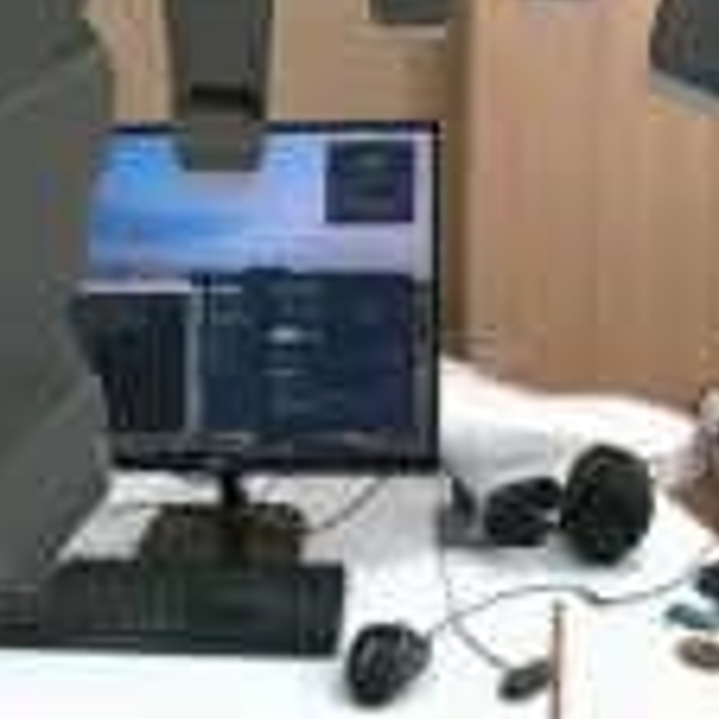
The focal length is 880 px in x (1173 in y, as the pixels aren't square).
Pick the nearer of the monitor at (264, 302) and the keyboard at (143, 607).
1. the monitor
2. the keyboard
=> 2
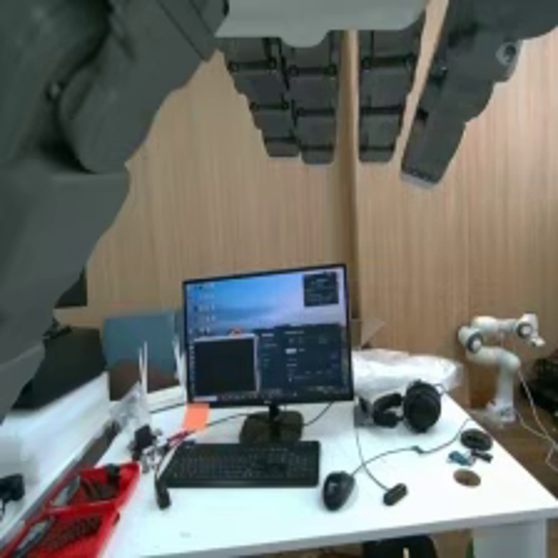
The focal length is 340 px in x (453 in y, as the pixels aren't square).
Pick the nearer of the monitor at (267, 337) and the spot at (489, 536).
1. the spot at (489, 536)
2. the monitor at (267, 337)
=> 1
